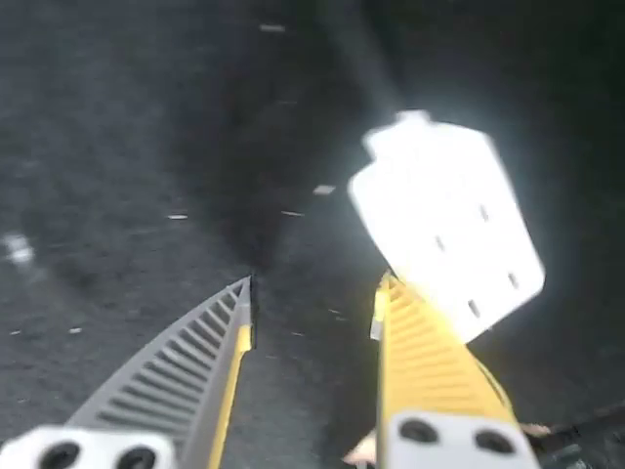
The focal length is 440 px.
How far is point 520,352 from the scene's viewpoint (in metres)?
0.153

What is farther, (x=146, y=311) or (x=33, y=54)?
(x=146, y=311)

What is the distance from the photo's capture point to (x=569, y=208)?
0.127 meters

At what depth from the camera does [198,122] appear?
112mm

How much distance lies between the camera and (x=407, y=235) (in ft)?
0.423

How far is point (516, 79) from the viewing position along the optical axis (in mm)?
111

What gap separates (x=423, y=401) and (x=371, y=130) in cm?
6.6

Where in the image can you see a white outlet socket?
[445, 230]

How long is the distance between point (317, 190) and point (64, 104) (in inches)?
2.62

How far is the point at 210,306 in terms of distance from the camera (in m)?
0.113

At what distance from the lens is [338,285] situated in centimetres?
13.8

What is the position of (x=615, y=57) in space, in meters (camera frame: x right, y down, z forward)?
(0.077, -0.042, 0.108)

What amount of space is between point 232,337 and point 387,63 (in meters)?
0.076

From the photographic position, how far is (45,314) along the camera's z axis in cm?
13.7

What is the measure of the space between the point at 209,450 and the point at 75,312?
0.076 meters

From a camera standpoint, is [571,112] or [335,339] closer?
[571,112]

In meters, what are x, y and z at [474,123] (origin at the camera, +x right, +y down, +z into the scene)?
(0.045, -0.027, 0.115)

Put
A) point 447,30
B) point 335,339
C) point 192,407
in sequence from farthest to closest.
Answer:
point 335,339
point 447,30
point 192,407
